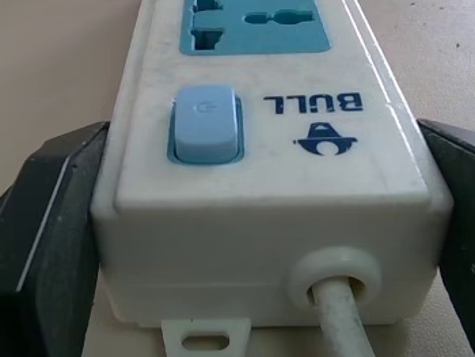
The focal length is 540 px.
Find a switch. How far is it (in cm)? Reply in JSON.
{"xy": [204, 107], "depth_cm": 9.3}
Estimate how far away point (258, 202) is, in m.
0.078
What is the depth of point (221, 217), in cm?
7.9
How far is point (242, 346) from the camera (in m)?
0.095
